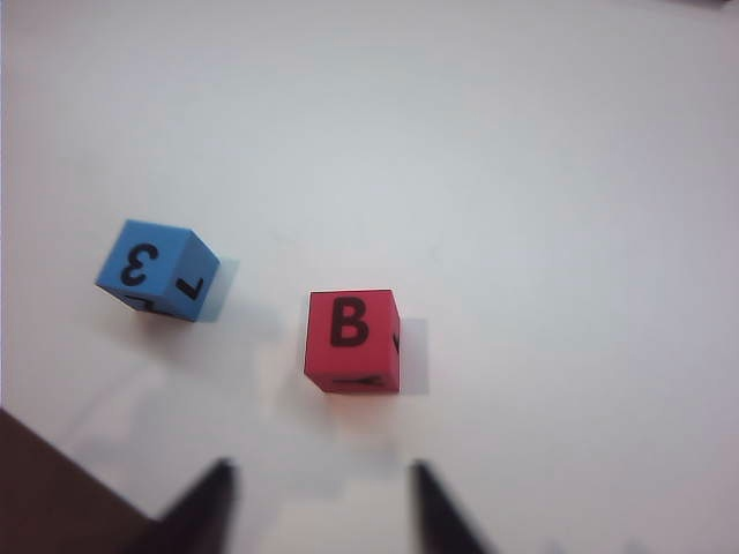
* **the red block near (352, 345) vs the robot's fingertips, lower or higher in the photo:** higher
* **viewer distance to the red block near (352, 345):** 30.4cm
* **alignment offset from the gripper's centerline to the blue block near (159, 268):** 13.8cm left; 9.5cm down
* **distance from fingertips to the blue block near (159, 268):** 28.7cm
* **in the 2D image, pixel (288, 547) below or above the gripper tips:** below
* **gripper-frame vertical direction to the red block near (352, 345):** down
